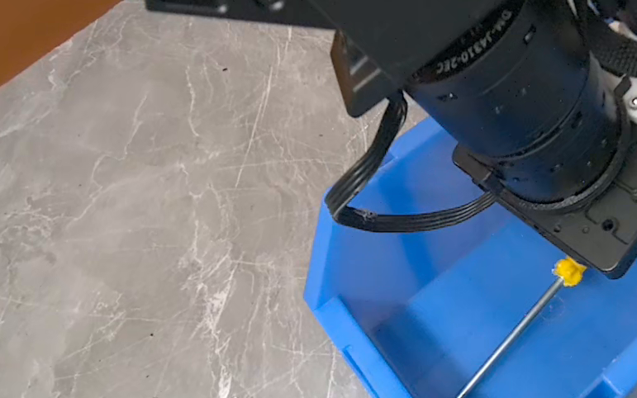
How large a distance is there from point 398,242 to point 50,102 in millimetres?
388

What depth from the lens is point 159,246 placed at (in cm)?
44.4

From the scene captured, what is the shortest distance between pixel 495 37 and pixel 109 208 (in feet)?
1.291

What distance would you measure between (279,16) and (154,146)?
39.7cm

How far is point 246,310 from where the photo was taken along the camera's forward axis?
387 mm

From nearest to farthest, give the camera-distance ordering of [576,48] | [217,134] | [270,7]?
[270,7], [576,48], [217,134]

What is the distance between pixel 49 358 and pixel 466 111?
35.6 cm

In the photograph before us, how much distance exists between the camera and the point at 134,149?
0.510 m

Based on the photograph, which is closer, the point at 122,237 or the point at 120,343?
the point at 120,343

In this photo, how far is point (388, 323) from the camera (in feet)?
1.124

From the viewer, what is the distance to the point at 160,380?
1.246 feet

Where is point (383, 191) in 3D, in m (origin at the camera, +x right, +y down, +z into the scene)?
(0.033, -0.003, 0.277)

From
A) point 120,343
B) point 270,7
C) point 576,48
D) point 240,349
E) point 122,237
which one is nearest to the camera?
point 270,7

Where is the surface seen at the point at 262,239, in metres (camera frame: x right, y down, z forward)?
(-0.035, 0.028, 0.417)

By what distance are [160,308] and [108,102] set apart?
0.213m

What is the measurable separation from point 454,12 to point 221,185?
1.153 feet

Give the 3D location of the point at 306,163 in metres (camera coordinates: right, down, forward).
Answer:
(-0.005, -0.024, 0.443)

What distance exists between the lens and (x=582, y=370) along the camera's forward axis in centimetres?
28.4

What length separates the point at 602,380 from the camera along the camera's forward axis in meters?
0.179

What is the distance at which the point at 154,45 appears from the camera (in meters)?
0.581

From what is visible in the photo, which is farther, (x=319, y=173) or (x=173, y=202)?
(x=173, y=202)

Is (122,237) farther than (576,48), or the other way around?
(122,237)

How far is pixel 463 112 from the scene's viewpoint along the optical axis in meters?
0.162
